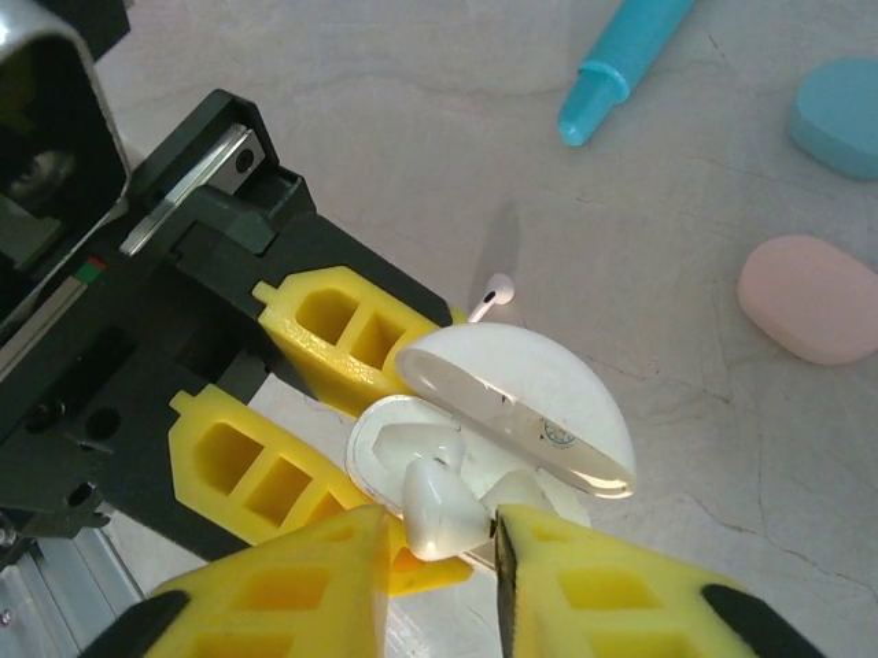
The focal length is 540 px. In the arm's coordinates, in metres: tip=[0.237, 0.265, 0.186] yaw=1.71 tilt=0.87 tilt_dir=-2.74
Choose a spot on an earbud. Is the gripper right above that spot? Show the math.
Earbud: at (446, 521)
Where the gripper would land: (441, 534)
Error right in the image ≈ 0.002 m
Error up in the image ≈ 0.002 m
Image right, in the arm's axes = (cos(yaw), sin(yaw)) = (cos(1.71), sin(1.71)) = (-0.139, 0.990)
Image up, in the arm's axes = (-sin(yaw), cos(yaw)) = (-0.990, -0.139)
Move = error right × image right + error up × image up = 0.002 × (-0.139, 0.990) + 0.002 × (-0.990, -0.139) = (-0.002, 0.002) m
Goal = tip + move = (0.237, 0.265) + (-0.002, 0.002) = (0.235, 0.267) m
Distance to move = √((-0.002)² + 0.002²) = 0.003 m
Lined up (within 0.02 m)? 0.003 < 0.02, so yes
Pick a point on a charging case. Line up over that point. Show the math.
Charging case: at (531, 411)
Where the gripper would land: (441, 534)
Error right in the image ≈ 0.018 m
Error up in the image ≈ 0.019 m
Image right, in the arm's axes = (cos(yaw), sin(yaw)) = (cos(1.71), sin(1.71)) = (-0.139, 0.990)
Image up, in the arm's axes = (-sin(yaw), cos(yaw)) = (-0.990, -0.139)
Move = error right × image right + error up × image up = 0.018 × (-0.139, 0.990) + 0.019 × (-0.990, -0.139) = (-0.021, 0.015) m
Goal = tip + move = (0.237, 0.265) + (-0.021, 0.015) = (0.216, 0.280) m
Distance to move = √((-0.021)² + 0.015²) = 0.026 m
Lined up to begin with (within 0.02 m)? 0.026 ≥ 0.02, so no
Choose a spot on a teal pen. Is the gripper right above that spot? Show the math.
Teal pen: at (629, 44)
Where the gripper would land: (441, 534)
Error right in the image ≈ 0.065 m
Error up in the image ≈ 0.240 m
Image right, in the arm's axes = (cos(yaw), sin(yaw)) = (cos(1.71), sin(1.71)) = (-0.139, 0.990)
Image up, in the arm's axes = (-sin(yaw), cos(yaw)) = (-0.990, -0.139)
Move = error right × image right + error up × image up = 0.065 × (-0.139, 0.990) + 0.240 × (-0.990, -0.139) = (-0.247, 0.031) m
Goal = tip + move = (0.237, 0.265) + (-0.247, 0.031) = (-0.010, 0.296) m
Distance to move = √((-0.247)² + 0.031²) = 0.249 m
Lined up (within 0.02 m)? 0.249 ≥ 0.02, so no
